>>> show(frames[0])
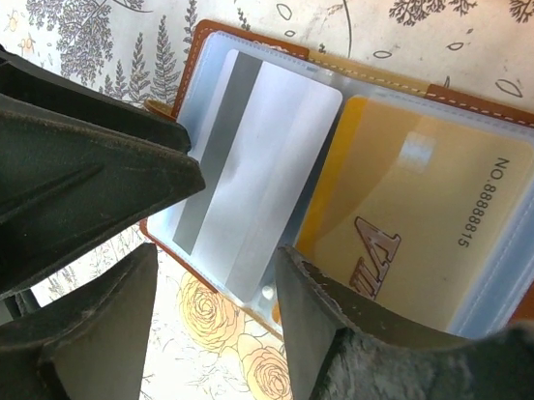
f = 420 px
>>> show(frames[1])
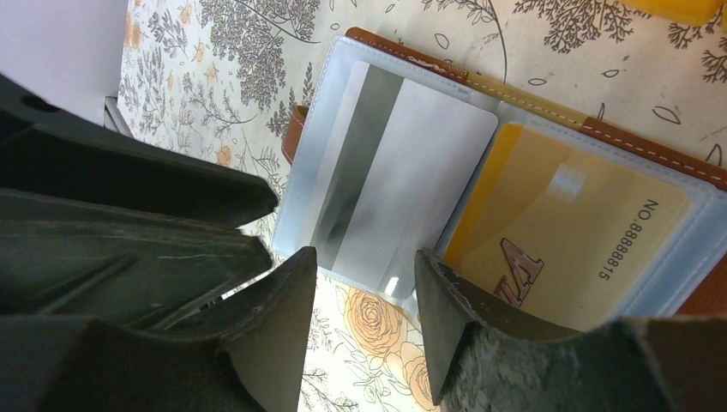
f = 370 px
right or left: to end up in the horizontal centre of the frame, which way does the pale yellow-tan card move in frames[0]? Left.
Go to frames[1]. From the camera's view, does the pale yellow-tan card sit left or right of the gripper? Right.
